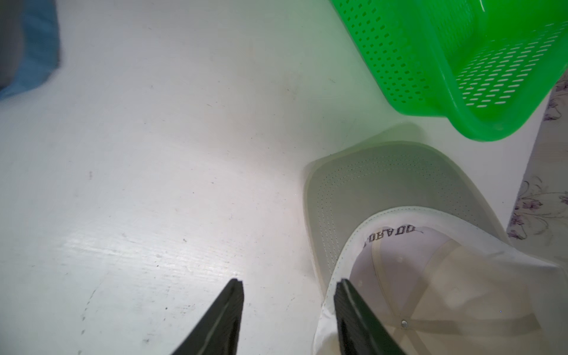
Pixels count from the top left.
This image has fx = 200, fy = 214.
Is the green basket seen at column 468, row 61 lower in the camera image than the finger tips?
no
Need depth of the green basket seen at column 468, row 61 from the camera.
265mm
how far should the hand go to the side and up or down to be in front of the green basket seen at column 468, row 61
241mm to the right; 98mm up
